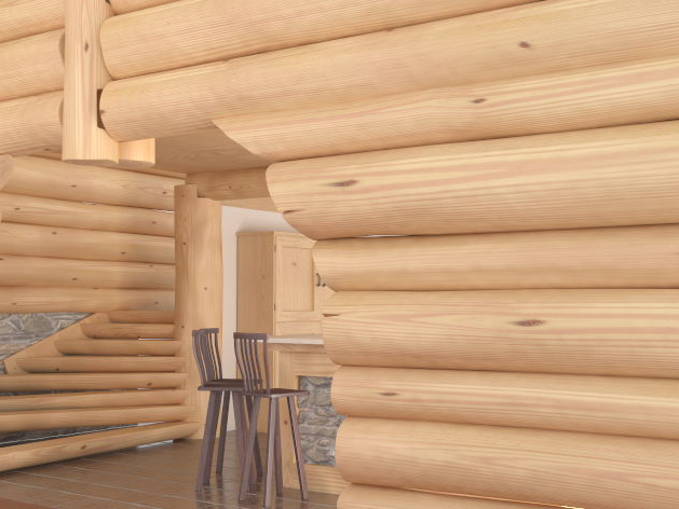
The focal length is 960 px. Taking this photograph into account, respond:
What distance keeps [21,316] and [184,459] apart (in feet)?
9.06

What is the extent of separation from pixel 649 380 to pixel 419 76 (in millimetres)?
2122

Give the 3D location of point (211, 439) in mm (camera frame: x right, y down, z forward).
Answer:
(-1094, 1577, 8112)

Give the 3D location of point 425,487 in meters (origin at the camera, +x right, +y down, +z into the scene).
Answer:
(0.49, 1.34, 5.41)

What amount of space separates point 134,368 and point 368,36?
6237mm

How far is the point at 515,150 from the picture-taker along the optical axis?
5101mm

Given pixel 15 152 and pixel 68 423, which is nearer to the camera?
pixel 15 152

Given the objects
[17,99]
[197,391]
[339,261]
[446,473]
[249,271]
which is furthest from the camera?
[249,271]

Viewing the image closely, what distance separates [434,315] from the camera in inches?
209

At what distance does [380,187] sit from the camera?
5.50 m

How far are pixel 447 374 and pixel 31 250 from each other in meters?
6.77

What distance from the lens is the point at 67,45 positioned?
7.12 m

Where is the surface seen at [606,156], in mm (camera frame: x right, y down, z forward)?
(1326, -485, 4764)

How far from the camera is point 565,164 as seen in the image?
16.0 ft

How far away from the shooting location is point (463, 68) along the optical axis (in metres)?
5.34

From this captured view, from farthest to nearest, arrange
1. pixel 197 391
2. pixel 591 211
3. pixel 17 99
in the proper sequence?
pixel 197 391 > pixel 17 99 > pixel 591 211

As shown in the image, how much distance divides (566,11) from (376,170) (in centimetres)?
136

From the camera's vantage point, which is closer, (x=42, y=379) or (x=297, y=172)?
(x=297, y=172)

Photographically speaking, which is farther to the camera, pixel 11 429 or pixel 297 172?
pixel 11 429

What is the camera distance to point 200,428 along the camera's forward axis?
35.6 ft

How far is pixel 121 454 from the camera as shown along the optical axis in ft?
31.9

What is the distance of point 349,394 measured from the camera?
5642 millimetres

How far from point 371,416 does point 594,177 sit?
1.94 meters
